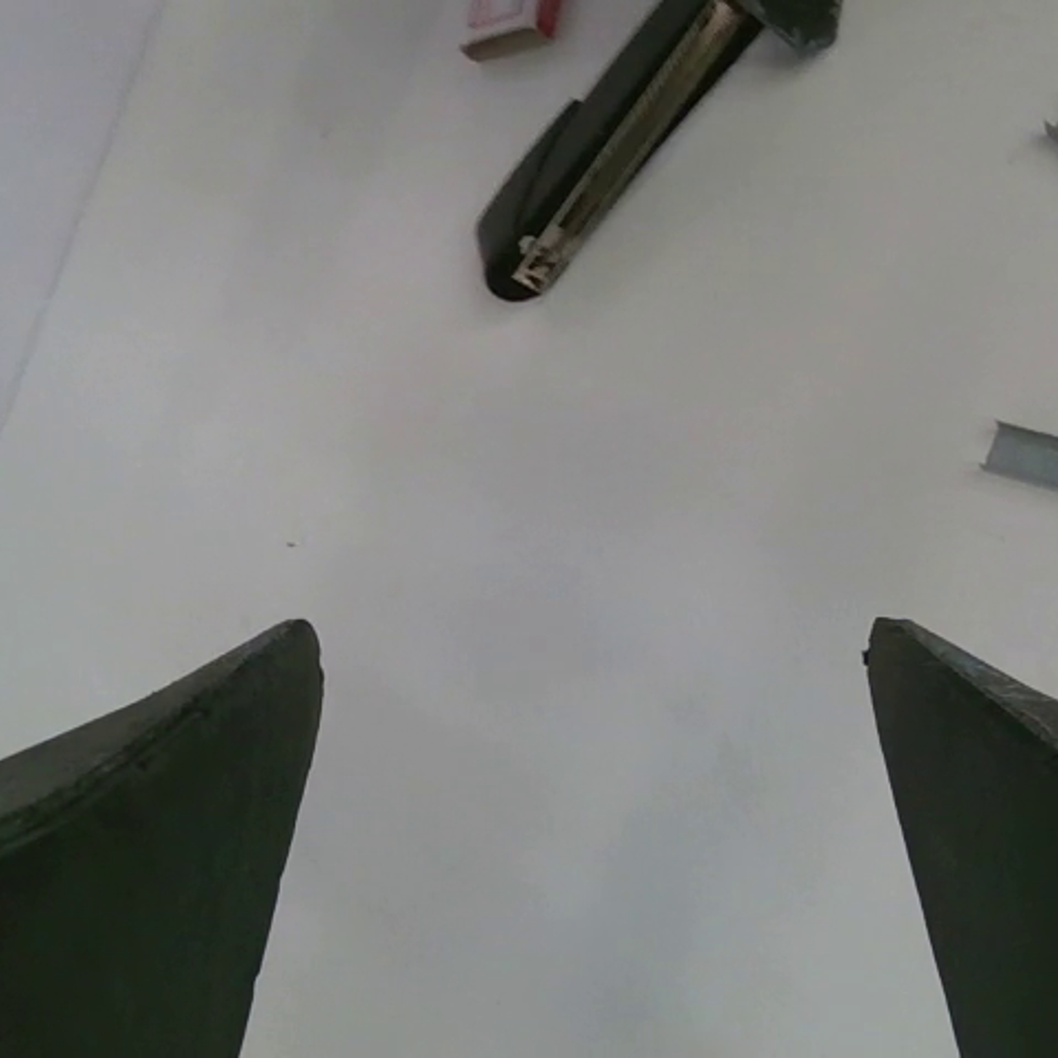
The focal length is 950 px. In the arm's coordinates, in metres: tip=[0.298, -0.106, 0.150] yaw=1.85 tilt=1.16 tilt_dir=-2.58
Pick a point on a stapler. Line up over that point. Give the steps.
Stapler: at (576, 170)
Where the gripper would land: (868, 680)
Error right in the picture ≈ -0.078 m
Error up in the picture ≈ 0.167 m
Picture right, in the arm's axes = (cos(yaw), sin(yaw)) = (cos(1.85), sin(1.85)) = (-0.276, 0.961)
Picture up, in the arm's axes = (-sin(yaw), cos(yaw)) = (-0.961, -0.276)
Move = error right × picture right + error up × picture up = -0.078 × (-0.276, 0.961) + 0.167 × (-0.961, -0.276) = (-0.139, -0.121) m
Goal = tip + move = (0.298, -0.106) + (-0.139, -0.121) = (0.159, -0.227) m
Distance to move = √((-0.139)² + (-0.121)²) = 0.184 m
Lined up before moving (within 0.02 m)? 0.184 ≥ 0.02, so no
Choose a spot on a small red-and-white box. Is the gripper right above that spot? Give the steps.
Small red-and-white box: at (492, 42)
Where the gripper would land: (868, 680)
Error right in the picture ≈ -0.125 m
Error up in the picture ≈ 0.245 m
Picture right, in the arm's axes = (cos(yaw), sin(yaw)) = (cos(1.85), sin(1.85)) = (-0.276, 0.961)
Picture up, in the arm's axes = (-sin(yaw), cos(yaw)) = (-0.961, -0.276)
Move = error right × picture right + error up × picture up = -0.125 × (-0.276, 0.961) + 0.245 × (-0.961, -0.276) = (-0.201, -0.188) m
Goal = tip + move = (0.298, -0.106) + (-0.201, -0.188) = (0.097, -0.294) m
Distance to move = √((-0.201)² + (-0.188)²) = 0.275 m
Lined up (within 0.02 m)? 0.275 ≥ 0.02, so no
